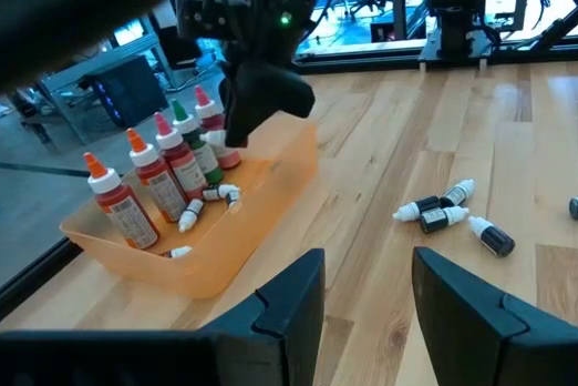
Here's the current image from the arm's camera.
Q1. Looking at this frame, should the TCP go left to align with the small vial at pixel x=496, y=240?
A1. no

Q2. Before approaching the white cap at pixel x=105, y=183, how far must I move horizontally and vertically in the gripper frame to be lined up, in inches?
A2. left 9.7in, down 1.9in

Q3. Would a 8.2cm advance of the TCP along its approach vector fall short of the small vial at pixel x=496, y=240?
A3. yes

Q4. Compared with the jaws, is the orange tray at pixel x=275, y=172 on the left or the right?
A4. left

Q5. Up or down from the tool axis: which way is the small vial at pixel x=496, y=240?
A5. down

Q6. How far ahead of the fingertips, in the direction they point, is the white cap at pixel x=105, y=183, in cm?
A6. 25.0cm

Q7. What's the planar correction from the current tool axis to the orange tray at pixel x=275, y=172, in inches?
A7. left 3.1in, down 1.8in

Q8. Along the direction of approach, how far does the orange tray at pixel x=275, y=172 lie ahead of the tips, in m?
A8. 0.277m

